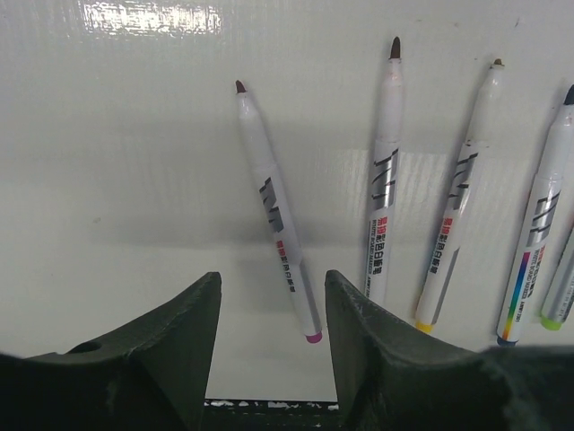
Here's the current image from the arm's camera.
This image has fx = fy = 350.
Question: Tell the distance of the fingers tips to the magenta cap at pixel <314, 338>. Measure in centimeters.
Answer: 5.7 centimeters

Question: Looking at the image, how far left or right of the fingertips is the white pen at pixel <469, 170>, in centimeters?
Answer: right 8.0 centimeters

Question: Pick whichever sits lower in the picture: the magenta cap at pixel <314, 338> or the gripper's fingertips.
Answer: the magenta cap at pixel <314, 338>

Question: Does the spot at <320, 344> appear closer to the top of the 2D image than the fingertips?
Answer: no

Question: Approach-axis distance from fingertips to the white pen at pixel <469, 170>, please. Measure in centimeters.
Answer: 2.6 centimeters

